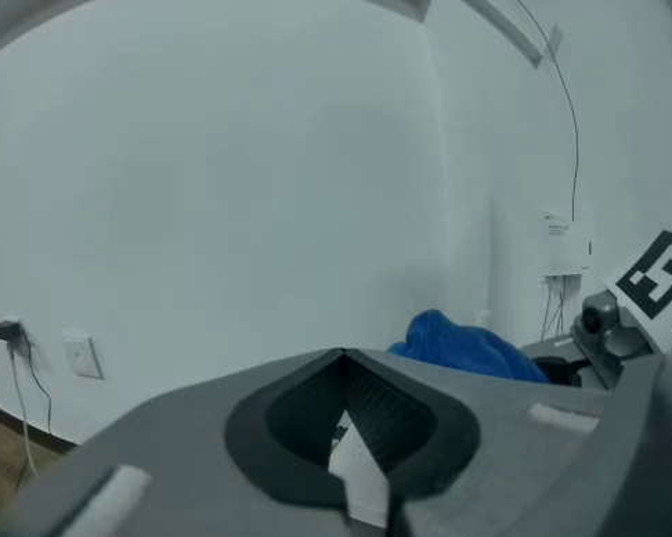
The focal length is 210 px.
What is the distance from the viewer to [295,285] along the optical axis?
15.17 inches

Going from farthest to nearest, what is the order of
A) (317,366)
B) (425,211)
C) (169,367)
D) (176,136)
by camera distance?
1. (425,211)
2. (169,367)
3. (176,136)
4. (317,366)

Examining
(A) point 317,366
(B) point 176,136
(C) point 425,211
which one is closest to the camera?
(A) point 317,366

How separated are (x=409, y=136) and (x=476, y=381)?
0.51 metres

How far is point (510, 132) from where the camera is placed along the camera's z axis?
290 millimetres

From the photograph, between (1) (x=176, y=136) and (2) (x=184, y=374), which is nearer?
(1) (x=176, y=136)

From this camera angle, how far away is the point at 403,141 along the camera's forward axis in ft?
1.35

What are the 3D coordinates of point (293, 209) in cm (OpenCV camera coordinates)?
(-7.7, -10.6, 36.5)

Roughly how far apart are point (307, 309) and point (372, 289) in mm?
140

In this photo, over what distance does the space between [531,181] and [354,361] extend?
1.483 feet

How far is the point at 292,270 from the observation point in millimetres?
380

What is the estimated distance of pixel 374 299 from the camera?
0.44 m

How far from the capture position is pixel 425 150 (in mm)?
432

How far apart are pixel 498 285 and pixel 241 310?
0.51 meters

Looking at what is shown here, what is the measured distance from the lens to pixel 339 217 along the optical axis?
39.3 centimetres

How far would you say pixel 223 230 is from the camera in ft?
1.09

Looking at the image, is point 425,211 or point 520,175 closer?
point 520,175

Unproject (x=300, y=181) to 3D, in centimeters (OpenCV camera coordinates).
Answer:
(-6.6, -15.9, 36.1)

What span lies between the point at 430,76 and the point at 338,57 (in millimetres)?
280

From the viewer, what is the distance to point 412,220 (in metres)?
0.44

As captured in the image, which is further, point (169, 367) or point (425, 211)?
point (425, 211)

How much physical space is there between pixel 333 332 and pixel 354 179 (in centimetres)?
31.4

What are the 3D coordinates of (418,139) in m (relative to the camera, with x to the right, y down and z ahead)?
(0.199, -0.307, 0.422)
